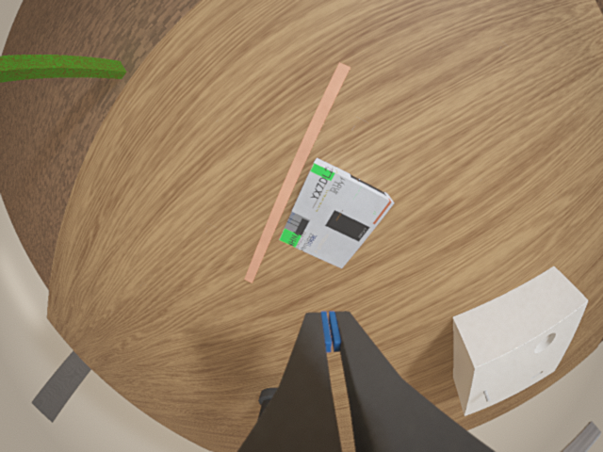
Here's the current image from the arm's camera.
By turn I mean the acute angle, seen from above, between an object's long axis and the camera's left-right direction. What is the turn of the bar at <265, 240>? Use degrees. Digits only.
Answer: 66
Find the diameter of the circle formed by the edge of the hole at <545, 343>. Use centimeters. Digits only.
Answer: 3.3
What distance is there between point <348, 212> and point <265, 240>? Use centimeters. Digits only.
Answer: 8.4
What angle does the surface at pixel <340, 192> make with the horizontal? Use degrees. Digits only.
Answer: 17
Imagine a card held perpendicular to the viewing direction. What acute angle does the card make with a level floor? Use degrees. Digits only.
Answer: 25
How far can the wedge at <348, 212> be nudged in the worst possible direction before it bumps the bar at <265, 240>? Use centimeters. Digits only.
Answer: 0.7
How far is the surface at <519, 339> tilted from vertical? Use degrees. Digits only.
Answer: 1
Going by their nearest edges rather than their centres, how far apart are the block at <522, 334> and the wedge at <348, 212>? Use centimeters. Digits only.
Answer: 16.1
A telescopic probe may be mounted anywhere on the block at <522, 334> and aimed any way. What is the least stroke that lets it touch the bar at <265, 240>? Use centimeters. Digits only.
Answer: 23.5
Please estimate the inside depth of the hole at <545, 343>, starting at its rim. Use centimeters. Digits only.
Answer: 0.8
